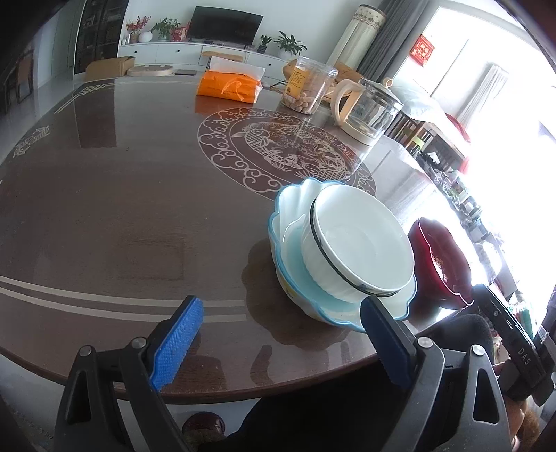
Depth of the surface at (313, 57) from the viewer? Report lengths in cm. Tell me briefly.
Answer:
The range from the camera to the surface at (313, 57) is 206.9 cm.
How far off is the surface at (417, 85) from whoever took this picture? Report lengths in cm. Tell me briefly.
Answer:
The surface at (417, 85) lies at roughly 175.6 cm from the camera.
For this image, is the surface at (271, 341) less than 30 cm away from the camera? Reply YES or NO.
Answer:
YES
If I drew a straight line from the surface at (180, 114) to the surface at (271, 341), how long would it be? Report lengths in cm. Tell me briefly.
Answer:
Straight-line distance, the surface at (180, 114) to the surface at (271, 341): 39.8 cm.
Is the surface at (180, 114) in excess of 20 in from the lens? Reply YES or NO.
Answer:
NO
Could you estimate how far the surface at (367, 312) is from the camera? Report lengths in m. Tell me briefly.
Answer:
The surface at (367, 312) has a depth from the camera of 0.101 m.
